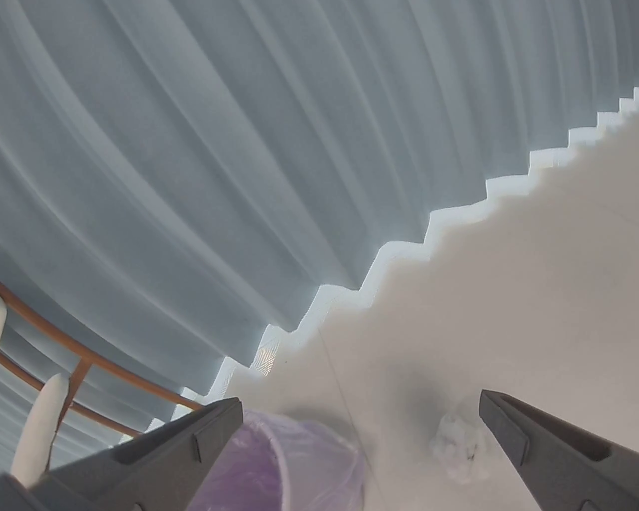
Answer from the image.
At what distance from the camera does the spot at [589, 364] appear?
Approx. 0.252 m.

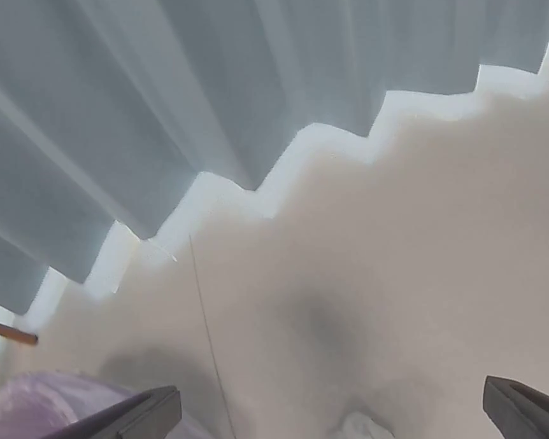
At what distance from the camera does the spot at [448, 25] appear?
Approx. 0.441 m.

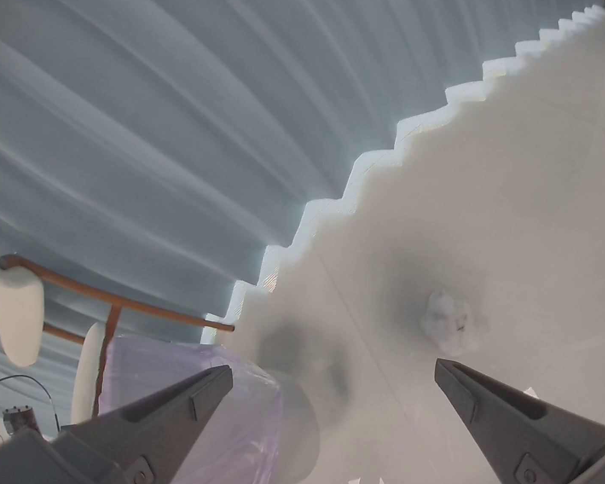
At what distance from the camera does the spot at [156, 256] appear?
Approx. 0.611 m.

